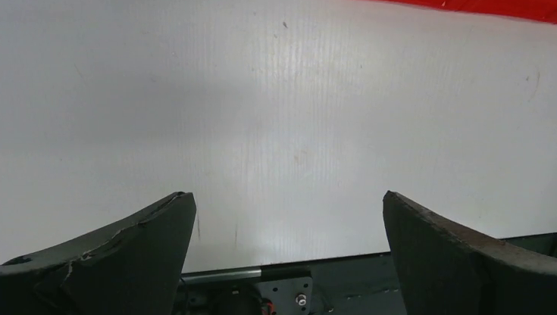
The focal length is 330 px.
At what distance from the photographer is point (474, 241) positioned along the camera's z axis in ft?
0.279

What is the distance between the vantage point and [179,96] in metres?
0.311

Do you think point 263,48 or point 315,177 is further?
point 315,177

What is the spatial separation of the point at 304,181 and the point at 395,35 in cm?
18.1

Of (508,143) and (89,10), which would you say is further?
(508,143)

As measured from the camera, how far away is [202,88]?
1.025ft

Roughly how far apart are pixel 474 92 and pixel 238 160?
11.05 inches

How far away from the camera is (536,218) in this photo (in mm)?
469

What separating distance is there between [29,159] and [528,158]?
0.575m

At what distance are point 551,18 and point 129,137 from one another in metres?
0.435

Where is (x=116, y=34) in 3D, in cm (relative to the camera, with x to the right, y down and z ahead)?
(-13.8, -10.5, 28.3)

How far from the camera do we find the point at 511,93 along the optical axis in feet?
1.249

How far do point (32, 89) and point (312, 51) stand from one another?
0.250 metres

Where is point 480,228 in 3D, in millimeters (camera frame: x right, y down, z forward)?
(287, 101, 453)

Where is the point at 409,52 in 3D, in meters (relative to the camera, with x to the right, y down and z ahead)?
(0.137, -0.110, 0.338)

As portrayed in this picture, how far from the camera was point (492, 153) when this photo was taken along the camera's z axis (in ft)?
1.340

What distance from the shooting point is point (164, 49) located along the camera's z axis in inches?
11.58

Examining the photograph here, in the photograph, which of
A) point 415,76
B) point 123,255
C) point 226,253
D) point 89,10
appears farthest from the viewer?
point 226,253

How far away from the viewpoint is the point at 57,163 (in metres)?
0.314

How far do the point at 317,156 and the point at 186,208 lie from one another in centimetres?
23.8

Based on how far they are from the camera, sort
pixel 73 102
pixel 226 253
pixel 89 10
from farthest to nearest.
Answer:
1. pixel 226 253
2. pixel 73 102
3. pixel 89 10

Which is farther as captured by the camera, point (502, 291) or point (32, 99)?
point (32, 99)

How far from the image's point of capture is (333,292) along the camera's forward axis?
44.2cm
